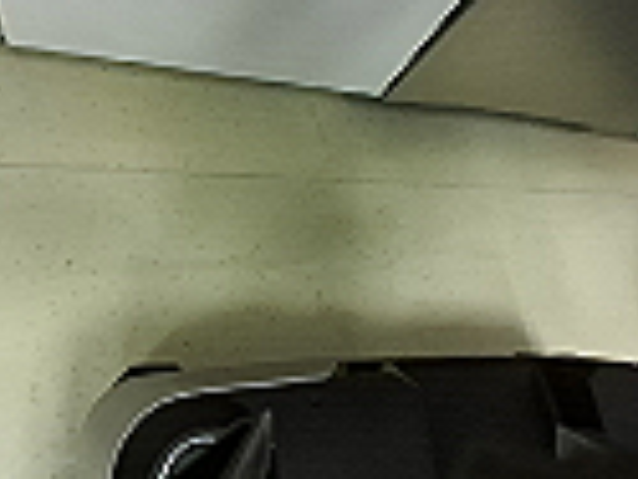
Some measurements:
Answer this for the image: the point at (553, 247) closer to the camera than the point at (125, 226)? Yes or no? Answer: No.
Measure the straight-line distance from the point at (553, 247) to the point at (620, 231). (Unit: inches) Leave out the unit. Answer: 8.8
How much distance separates the camera from the point at (620, 231), in inches? Leave out the unit. Answer: 38.9
